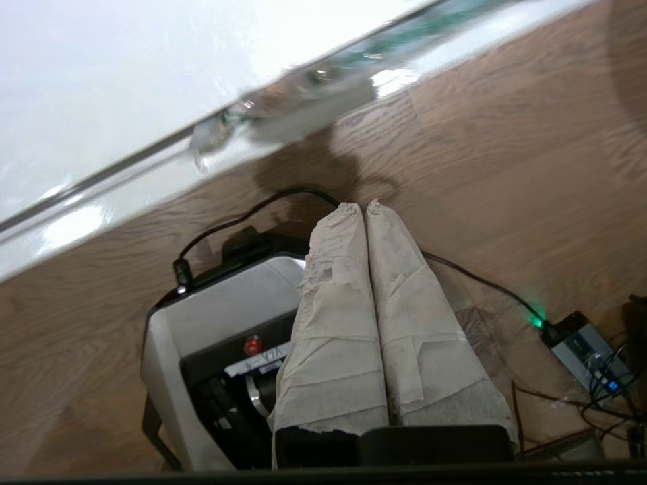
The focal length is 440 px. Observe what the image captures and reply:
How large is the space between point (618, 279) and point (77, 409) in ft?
4.306

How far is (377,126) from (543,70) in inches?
12.04

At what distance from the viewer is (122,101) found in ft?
0.695

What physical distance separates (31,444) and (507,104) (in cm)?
142.0

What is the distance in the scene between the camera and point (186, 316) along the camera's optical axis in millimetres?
681

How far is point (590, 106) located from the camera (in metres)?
0.788

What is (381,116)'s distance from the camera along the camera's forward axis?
806mm

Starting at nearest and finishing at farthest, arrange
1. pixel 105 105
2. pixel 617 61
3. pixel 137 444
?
pixel 105 105 → pixel 617 61 → pixel 137 444

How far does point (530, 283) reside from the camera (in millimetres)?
924

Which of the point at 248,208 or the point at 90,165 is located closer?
the point at 90,165

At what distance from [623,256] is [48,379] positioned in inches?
52.97

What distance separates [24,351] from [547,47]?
1.288 metres

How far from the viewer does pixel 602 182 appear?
841mm

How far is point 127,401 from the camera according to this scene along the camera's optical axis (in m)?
1.096

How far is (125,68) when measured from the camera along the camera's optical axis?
20.5 cm

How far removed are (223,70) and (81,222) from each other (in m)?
0.117

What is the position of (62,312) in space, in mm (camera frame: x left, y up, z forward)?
(595, -161, 998)

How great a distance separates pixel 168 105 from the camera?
0.700 ft

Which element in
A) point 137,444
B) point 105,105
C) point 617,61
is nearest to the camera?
point 105,105

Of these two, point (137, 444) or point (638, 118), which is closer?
point (638, 118)

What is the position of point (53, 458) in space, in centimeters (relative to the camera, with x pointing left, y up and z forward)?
(73.0, -58.4, 118.1)

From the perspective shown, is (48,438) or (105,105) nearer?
(105,105)

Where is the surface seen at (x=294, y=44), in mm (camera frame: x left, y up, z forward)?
(13, 91, 202)
